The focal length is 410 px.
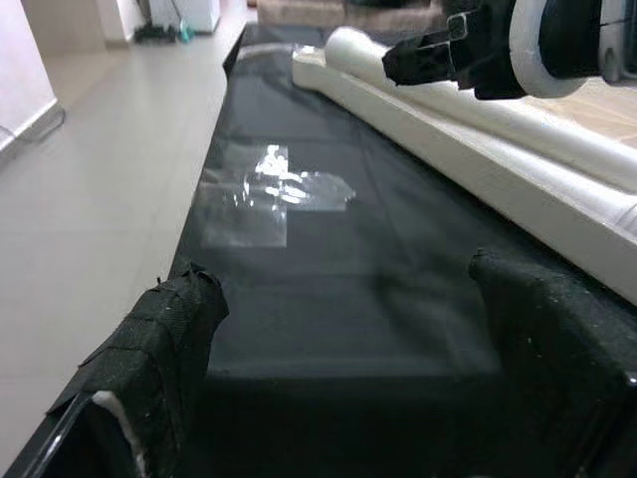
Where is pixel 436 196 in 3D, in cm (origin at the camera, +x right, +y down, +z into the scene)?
(9.2, -3.5, 33.5)

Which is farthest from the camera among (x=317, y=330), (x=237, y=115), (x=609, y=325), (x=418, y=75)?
(x=237, y=115)

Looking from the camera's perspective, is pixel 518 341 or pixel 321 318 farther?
pixel 321 318

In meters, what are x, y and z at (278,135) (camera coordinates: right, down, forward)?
(-0.045, -0.102, 0.404)

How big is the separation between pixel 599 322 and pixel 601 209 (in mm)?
244

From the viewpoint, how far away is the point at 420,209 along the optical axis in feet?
1.040

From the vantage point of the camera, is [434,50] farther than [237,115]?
No

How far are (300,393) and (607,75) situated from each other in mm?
216

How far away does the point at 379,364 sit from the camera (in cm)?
21.1

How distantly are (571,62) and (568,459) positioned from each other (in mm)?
199

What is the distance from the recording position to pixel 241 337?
206 millimetres

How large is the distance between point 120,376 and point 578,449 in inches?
2.84

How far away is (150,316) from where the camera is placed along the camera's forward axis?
0.073m

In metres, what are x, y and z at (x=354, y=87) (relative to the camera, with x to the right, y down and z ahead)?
(0.037, -0.178, 0.478)

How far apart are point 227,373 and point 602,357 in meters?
0.177

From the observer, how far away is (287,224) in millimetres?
286

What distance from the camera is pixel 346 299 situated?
0.233 m

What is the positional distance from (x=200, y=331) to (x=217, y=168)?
0.272 m

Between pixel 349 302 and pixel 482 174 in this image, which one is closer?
pixel 349 302

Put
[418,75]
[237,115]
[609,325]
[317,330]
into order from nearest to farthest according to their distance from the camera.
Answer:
[609,325] → [317,330] → [418,75] → [237,115]

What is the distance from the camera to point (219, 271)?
0.791 ft

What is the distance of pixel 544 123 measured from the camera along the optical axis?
34.9 centimetres

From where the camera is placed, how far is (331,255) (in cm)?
26.4
